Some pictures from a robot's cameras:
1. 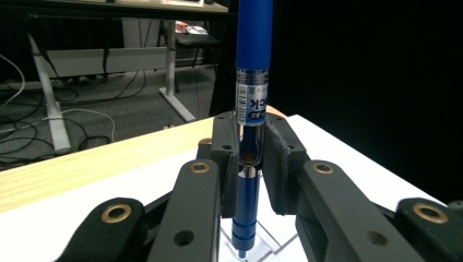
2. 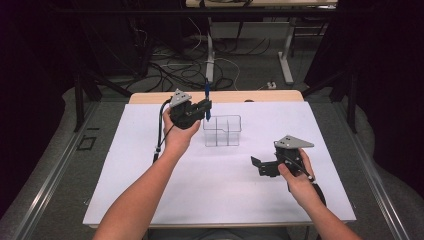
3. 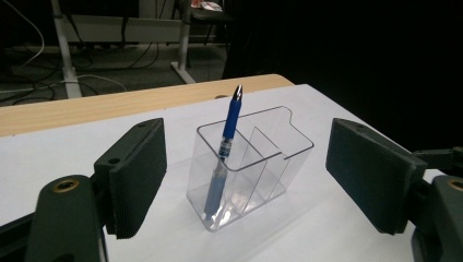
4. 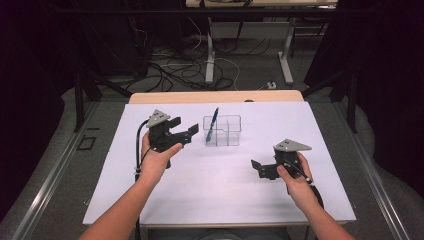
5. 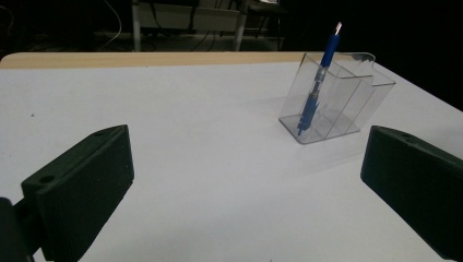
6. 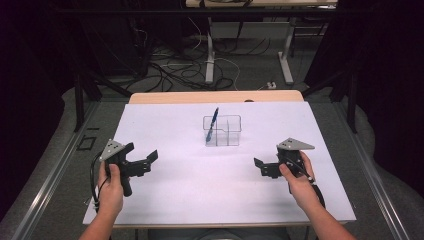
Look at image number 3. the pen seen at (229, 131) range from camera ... 0.24 m
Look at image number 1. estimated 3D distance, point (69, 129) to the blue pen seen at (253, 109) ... 1.58 m
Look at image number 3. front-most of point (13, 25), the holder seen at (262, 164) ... the holder seen at (262, 164)
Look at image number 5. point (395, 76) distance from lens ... 0.59 m
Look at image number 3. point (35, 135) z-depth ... 0.30 m
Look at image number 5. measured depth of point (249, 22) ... 2.38 m
